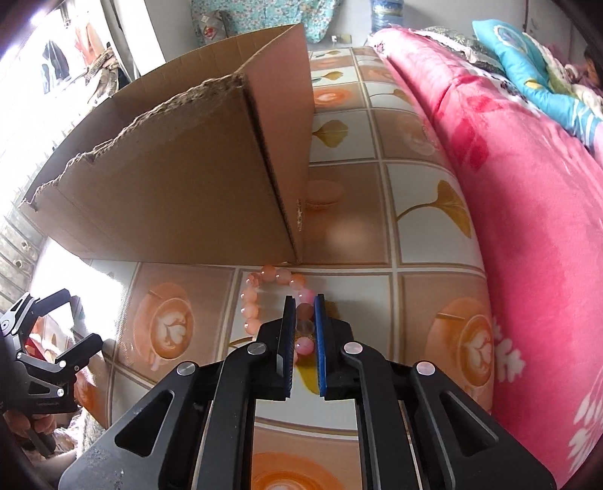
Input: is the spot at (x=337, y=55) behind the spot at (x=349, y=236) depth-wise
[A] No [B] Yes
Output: [B]
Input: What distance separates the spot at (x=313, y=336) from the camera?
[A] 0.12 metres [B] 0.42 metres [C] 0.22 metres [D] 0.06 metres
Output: [A]
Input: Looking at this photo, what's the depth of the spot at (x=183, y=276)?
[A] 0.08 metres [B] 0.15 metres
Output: [B]
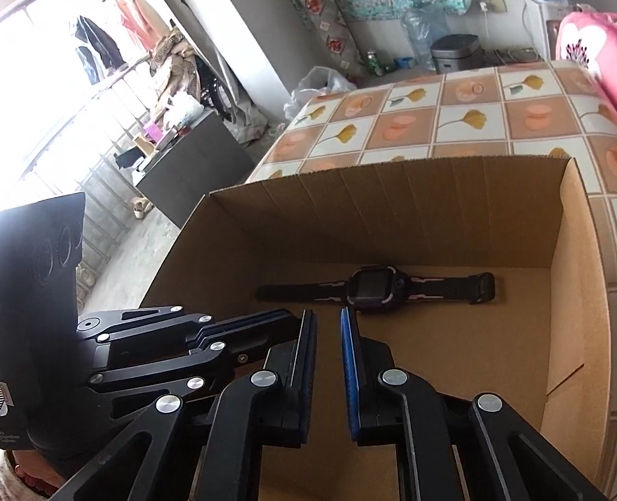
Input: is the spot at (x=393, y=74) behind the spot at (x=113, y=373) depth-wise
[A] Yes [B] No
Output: [A]
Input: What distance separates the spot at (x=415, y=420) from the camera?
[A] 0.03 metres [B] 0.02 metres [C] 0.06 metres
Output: [C]
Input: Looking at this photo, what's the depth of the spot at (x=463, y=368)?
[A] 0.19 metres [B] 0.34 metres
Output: [A]
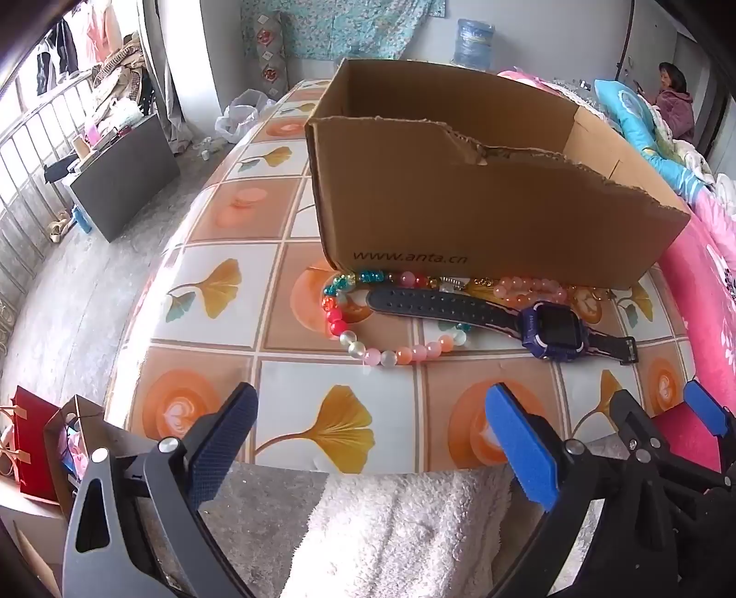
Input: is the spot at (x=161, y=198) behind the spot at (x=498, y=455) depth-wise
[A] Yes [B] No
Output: [A]
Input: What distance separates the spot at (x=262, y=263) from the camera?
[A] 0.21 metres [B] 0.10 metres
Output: [A]
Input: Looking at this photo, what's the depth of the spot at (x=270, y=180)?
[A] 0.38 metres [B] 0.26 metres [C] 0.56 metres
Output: [B]
